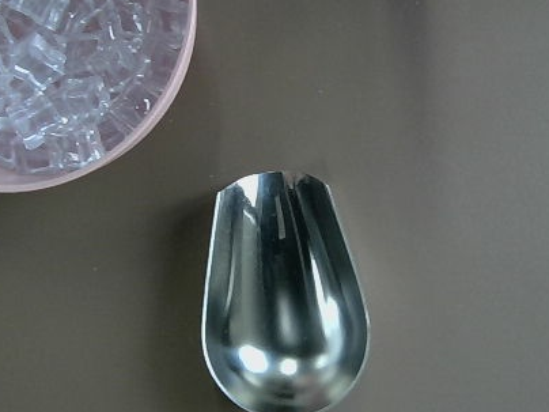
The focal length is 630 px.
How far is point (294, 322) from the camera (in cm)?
37.6
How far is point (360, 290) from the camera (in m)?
0.366
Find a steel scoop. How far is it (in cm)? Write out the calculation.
Position in the image: (286, 324)
Edges: (203, 346), (367, 346)
Size in the image = 367 - 203 = 164 px
True size ~ 9.5 cm
Depth = focal length * true size / size in the image = 630 * 9.5 / 164 = 36.5 cm
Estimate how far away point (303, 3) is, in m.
0.406
